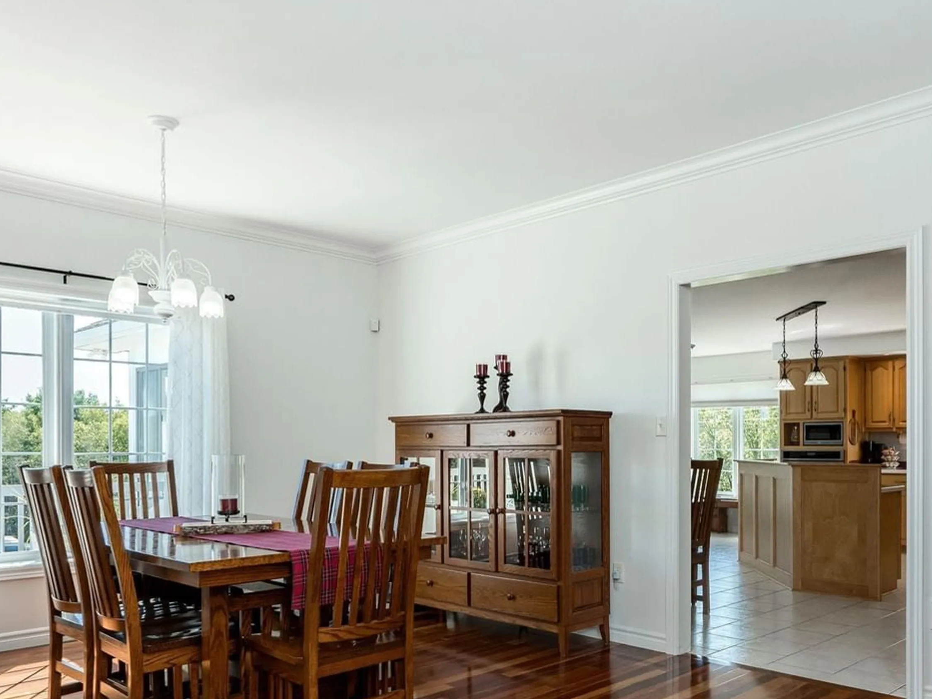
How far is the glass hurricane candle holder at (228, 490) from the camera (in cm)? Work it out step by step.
Edges: (227, 454), (227, 518)
Physical size ≈ 28.8 cm
Size in pixels = 518 − 454 = 64 px
Focal length ≈ 830 px
Distance = focal length × physical size / size in pixels = 830 × 28.8 / 64 = 373.5 cm
